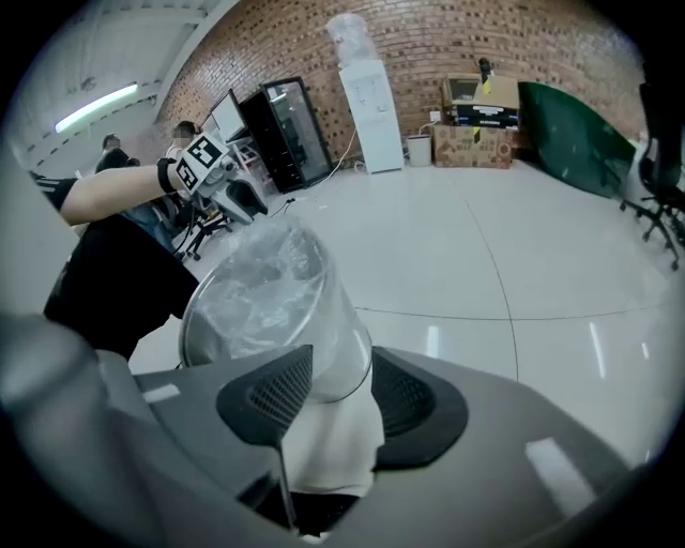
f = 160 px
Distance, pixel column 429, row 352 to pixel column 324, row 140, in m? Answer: 1.866
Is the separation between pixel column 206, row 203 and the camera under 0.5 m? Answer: Yes
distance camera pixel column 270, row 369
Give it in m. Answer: 0.067
